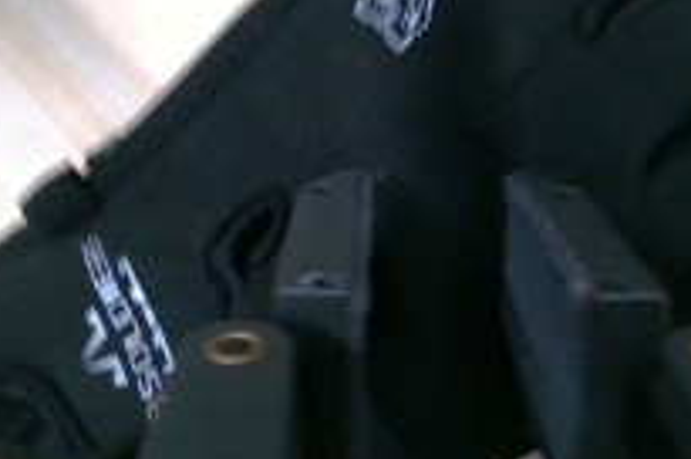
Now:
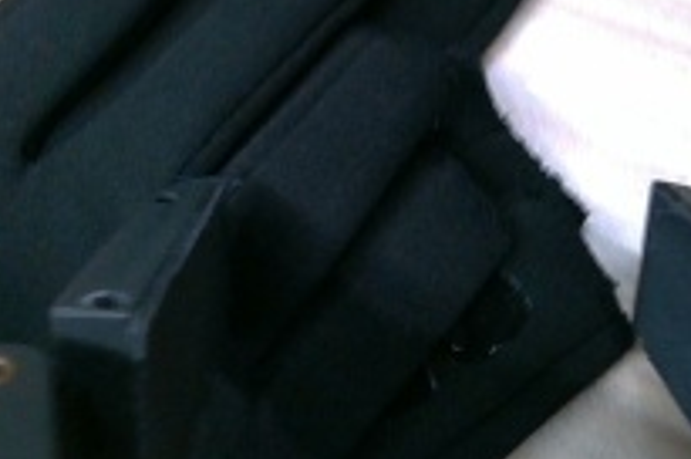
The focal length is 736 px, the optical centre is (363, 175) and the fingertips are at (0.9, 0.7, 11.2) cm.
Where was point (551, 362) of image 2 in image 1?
out of view
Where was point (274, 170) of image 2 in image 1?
[675, 14]
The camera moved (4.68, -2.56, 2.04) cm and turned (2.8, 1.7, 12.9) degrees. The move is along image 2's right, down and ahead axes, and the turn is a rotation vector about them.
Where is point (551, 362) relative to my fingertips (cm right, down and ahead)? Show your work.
Same point in image 1: out of view, so can't triangulate
Estimated depth ≈ 8.7 cm
Right of the camera = (x - centre x) × depth / focal length = (551 - 363) × 8.7 / 736 = 2.2 cm
Down from the camera = (y - centre y) × depth / focal length = (362 - 175) × 8.7 / 736 = 2.2 cm
Offset = (right, down, depth) - fingertips = (2.2, 2.2, 8.7) - (0.9, 0.7, 11.2) = (1.3, 1.5, -2.5) cm
Is that point where the fingertips would close? maybe
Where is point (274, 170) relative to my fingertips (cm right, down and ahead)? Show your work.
Same point in image 1: (675, 14)
Lens distortion: small
Corrected for the turn = (675, 14) rotated by (-2.8, -1.7, -12.9) degrees = (608, -9)
Parallax in x = 608 - 274 = 334 px
Pixels from centre = 608 - 363 = 245 px
Depth = (focal length × move right - pixels from centre × move ahead) / parallax = (736 × 4.68 - 245 × 2.04) / 334 = (3444.48 - 499.8) / 334 = 2944.68 / 334 = 8.8 cm
Right of the camera = (x - centre x) × depth / focal length = (274 - 363) × 8.8 / 736 = -1.1 cm
Down from the camera = (y - centre y) × depth / focal length = (170 - 175) × 8.8 / 736 = -0.1 cm
Offset = (right, down, depth) - fingertips = (-1.1, -0.1, 8.8) - (0.9, 0.7, 11.2) = (-2.0, -0.8, -2.4) cm
Is that point where the fingertips would close? maybe
